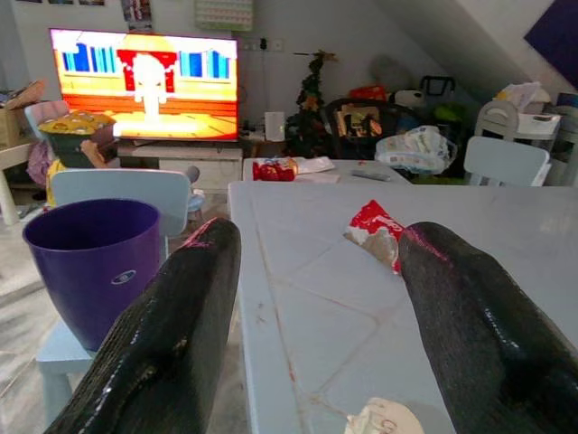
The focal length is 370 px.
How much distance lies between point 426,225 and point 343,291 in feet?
0.91

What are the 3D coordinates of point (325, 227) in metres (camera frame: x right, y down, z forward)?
(0.051, 0.024, 0.496)

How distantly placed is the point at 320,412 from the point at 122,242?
2.109ft

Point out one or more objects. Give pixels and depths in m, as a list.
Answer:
- scrap (383, 421): 0.214 m

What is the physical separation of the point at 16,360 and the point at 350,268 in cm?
128.8

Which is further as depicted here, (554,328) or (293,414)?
(293,414)

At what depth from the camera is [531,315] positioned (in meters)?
0.06

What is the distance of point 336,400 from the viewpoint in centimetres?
24.5

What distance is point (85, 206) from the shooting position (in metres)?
0.90

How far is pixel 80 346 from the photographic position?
0.87m

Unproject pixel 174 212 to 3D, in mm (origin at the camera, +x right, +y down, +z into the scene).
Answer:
(-320, 9, 1039)

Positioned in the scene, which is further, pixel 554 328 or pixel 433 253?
pixel 433 253

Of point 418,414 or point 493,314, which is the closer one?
point 493,314

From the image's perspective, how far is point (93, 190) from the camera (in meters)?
0.99

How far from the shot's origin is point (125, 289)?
79.4 centimetres

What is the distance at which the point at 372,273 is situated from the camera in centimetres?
39.7

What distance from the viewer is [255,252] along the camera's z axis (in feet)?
1.39

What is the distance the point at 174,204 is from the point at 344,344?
2.735 ft
